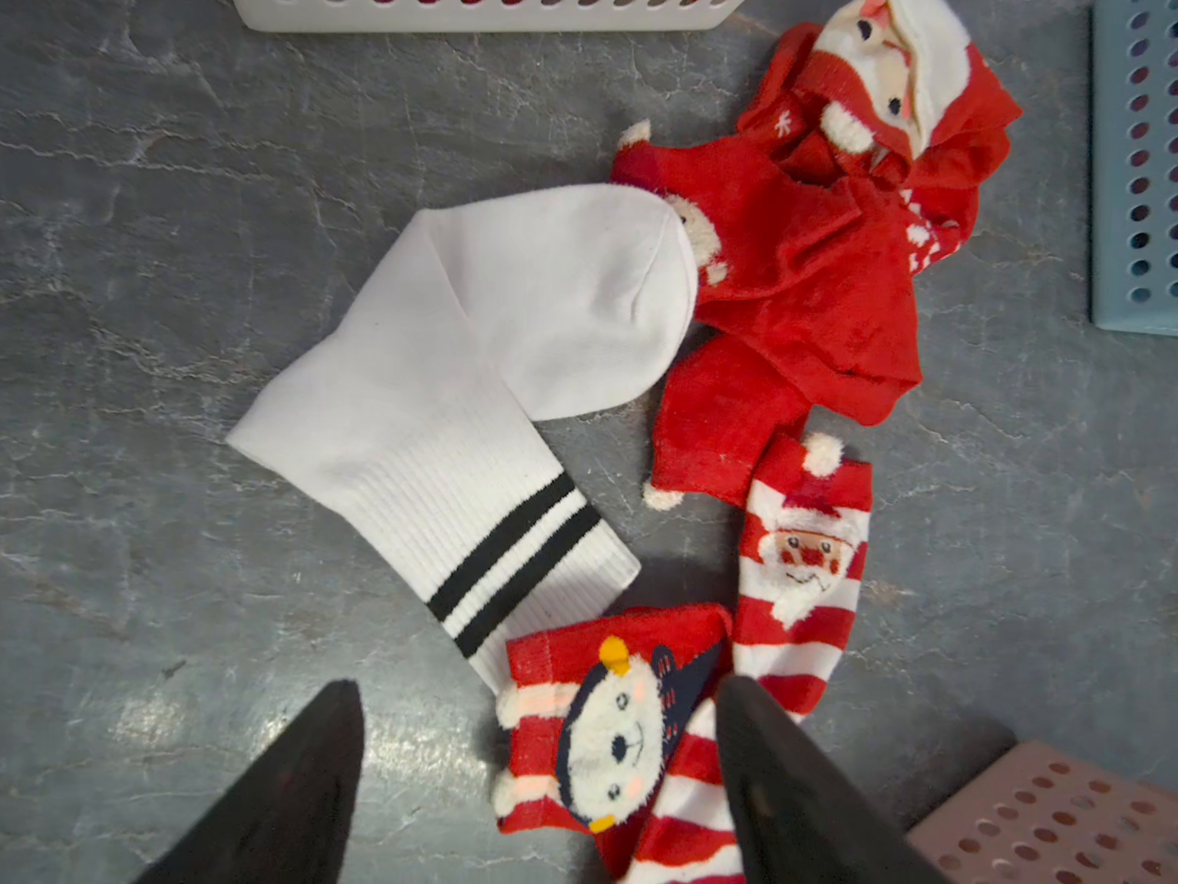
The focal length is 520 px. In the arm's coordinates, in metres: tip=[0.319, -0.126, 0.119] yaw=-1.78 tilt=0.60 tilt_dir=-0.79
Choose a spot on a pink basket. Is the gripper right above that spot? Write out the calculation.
Pink basket: at (1047, 818)
Spot straight below the gripper: (433, 571)
Error right in the image ~ 0.292 m
Error up in the image ~ -0.130 m
Image right, in the arm's axes = (cos(yaw), sin(yaw)) = (cos(-1.78), sin(-1.78)) = (-0.208, -0.978)
Image up, in the arm's axes = (-sin(yaw), cos(yaw)) = (0.978, -0.208)
Move = error right * image right + error up * image up = 0.292 * (-0.208, -0.978) + (-0.130) * (0.978, -0.208) = (-0.188, -0.259) m
Target = tip + move = (0.319, -0.126) + (-0.188, -0.259) = (0.131, -0.385) m
Distance to move = sqrt((-0.188)**2 + (-0.259)**2) = 0.320 m
Lined up (within 0.02 m)? 0.320 >= 0.02, so no
